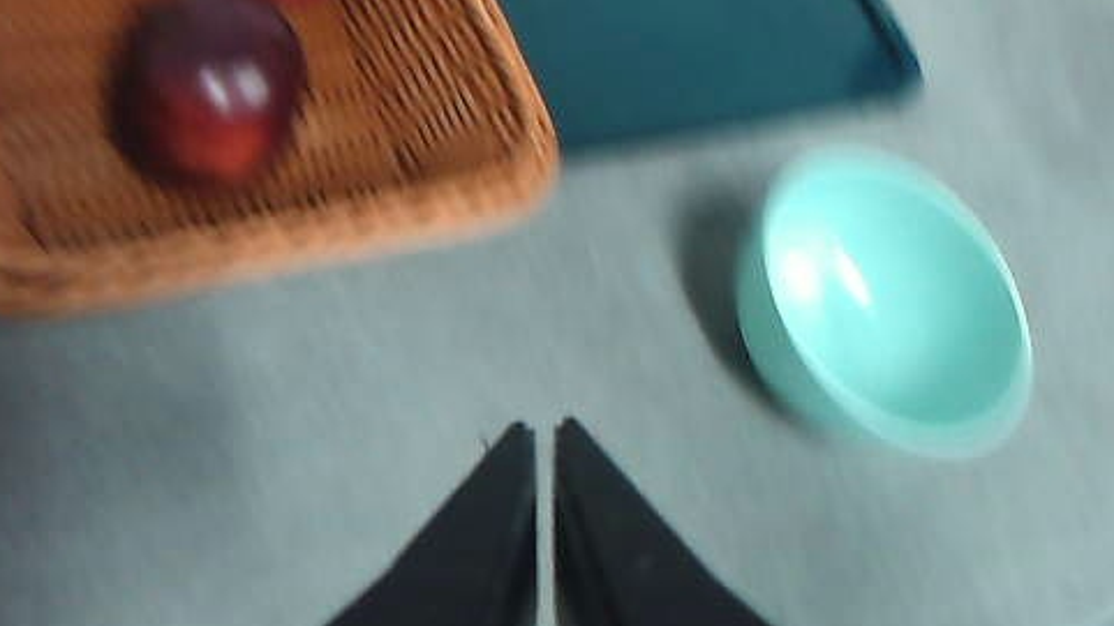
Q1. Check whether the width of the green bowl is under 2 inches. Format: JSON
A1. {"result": false}

